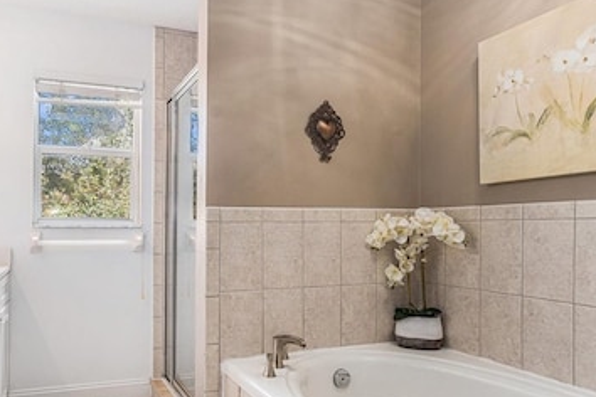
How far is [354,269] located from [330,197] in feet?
1.19

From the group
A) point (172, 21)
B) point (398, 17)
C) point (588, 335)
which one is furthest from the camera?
point (172, 21)

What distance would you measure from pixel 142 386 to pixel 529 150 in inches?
98.3

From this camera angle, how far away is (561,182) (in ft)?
6.11

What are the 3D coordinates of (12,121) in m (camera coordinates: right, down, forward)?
(-1.70, -0.46, 2.51)

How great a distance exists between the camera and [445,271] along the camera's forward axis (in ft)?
7.48

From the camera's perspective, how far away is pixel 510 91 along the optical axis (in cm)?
202

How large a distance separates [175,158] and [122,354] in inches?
51.5

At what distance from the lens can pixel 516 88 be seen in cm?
200

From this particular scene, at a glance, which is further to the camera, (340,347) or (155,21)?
(155,21)

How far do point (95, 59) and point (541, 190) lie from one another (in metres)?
2.52

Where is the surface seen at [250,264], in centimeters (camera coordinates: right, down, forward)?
(-22, 30, 198)

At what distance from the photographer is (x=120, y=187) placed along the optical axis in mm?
2836

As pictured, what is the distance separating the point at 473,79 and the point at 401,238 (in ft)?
2.56

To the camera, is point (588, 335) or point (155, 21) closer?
point (588, 335)

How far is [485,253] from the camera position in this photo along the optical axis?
2085 mm

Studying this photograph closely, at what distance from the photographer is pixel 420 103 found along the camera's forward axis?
249 centimetres

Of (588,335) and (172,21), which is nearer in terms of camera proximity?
(588,335)

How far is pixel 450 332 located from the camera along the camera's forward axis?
7.30ft

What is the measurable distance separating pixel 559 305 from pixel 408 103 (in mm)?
1165

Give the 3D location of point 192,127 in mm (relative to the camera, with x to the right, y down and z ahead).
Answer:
(-598, -393, 2491)

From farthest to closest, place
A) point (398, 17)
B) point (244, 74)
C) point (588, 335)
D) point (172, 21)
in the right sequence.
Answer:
point (172, 21)
point (398, 17)
point (244, 74)
point (588, 335)

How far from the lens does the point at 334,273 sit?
2.16 meters
